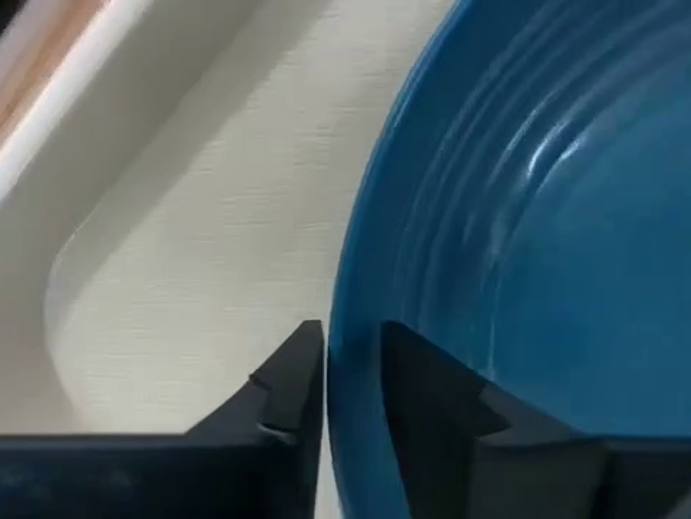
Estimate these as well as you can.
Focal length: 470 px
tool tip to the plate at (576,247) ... 3 inches
